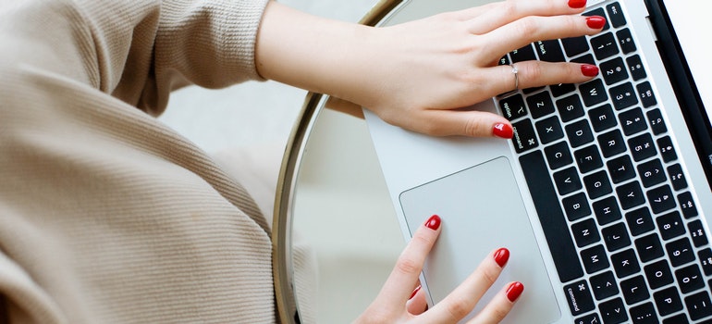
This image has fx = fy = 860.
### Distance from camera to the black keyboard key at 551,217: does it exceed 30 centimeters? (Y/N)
Y.

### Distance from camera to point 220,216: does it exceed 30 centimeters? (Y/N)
Y.

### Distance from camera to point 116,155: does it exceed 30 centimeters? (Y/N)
Y.

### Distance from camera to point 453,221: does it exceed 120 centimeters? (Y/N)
N.

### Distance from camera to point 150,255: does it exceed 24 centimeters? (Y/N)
Y.

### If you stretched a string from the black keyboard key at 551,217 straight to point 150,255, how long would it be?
Somewhere around 0.277 meters.

